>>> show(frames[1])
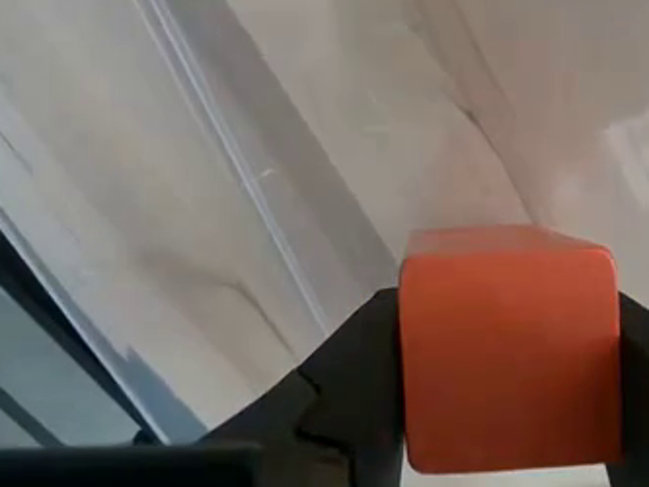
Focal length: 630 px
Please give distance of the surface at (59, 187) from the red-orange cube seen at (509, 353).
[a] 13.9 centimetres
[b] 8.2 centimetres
a
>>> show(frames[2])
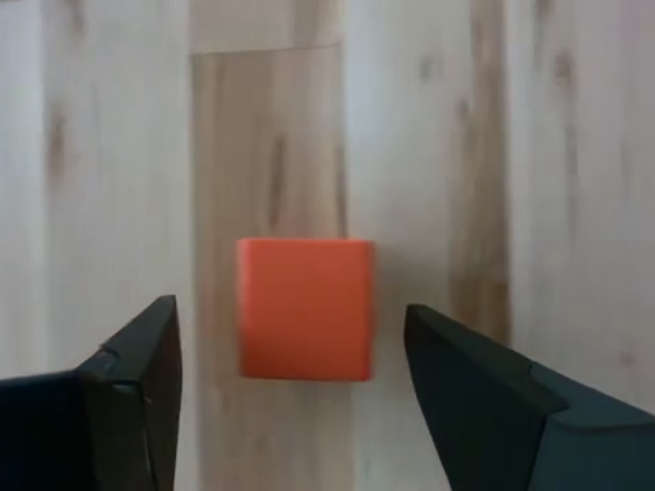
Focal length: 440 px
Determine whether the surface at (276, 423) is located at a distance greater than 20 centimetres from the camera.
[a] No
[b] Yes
a
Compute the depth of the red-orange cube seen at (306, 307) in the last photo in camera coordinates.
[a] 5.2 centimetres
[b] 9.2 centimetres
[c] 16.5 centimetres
b
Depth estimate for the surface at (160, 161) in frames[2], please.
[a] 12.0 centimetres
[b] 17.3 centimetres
a
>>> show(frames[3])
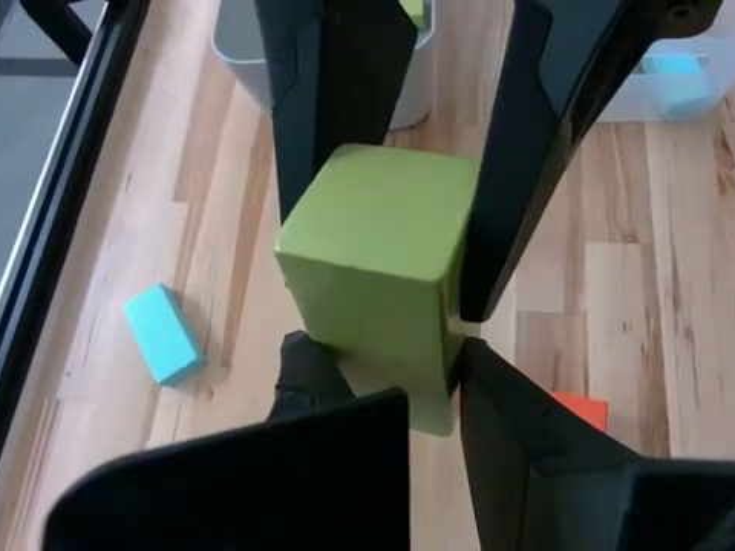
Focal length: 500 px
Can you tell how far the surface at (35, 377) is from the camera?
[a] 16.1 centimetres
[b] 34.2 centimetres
b
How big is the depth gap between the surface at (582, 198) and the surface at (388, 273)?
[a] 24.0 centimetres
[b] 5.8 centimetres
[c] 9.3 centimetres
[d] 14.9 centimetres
a
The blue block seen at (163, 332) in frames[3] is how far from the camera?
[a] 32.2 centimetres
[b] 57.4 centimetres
a
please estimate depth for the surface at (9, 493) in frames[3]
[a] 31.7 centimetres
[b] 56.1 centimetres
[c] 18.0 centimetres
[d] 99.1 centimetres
a
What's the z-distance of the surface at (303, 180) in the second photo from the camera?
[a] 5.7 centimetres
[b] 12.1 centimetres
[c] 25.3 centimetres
b
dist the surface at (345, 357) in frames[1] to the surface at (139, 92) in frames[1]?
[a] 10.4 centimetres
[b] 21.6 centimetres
a
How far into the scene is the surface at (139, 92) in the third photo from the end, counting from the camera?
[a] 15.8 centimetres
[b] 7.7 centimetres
a
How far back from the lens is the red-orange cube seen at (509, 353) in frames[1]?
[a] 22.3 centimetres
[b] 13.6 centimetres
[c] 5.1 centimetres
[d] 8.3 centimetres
d
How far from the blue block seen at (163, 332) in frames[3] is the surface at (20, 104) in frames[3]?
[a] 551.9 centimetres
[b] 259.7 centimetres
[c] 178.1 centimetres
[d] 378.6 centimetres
c
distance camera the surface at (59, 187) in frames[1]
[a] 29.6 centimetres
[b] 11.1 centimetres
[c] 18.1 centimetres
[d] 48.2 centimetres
c
